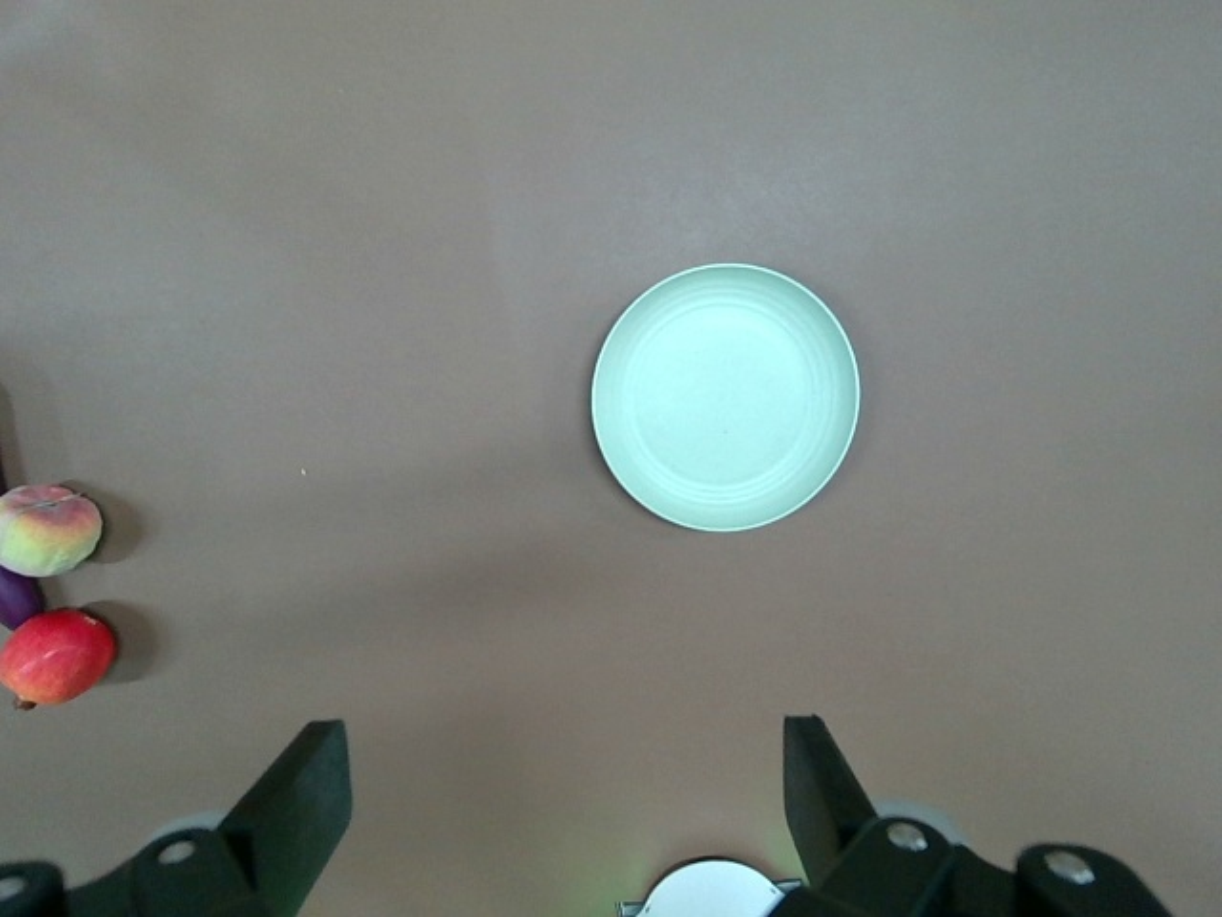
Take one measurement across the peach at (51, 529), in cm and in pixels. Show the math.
True size ≈ 7.6 cm
Edges: (51, 486), (51, 575)
Size in pixels = 575 - 486 = 89 px
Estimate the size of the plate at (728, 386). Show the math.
True size ≈ 22.4 cm
Edges: (725, 264), (725, 530)
Size in pixels = 530 - 264 = 266 px
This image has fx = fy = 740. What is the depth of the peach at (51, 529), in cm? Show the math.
Depth = focal length × true size / size in pixels = 740 × 7.6 / 89 = 63.2 cm
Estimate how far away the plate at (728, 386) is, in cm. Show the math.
Depth = focal length × true size / size in pixels = 740 × 22.4 / 266 = 62.3 cm
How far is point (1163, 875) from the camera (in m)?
0.73
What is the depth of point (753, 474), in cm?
64.5
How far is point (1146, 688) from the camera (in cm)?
69.0
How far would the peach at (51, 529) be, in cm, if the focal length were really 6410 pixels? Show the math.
Depth = focal length × true size / size in pixels = 6410 × 7.6 / 89 = 547.4 cm
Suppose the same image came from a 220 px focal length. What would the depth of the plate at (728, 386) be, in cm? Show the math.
Depth = focal length × true size / size in pixels = 220 × 22.4 / 266 = 18.5 cm
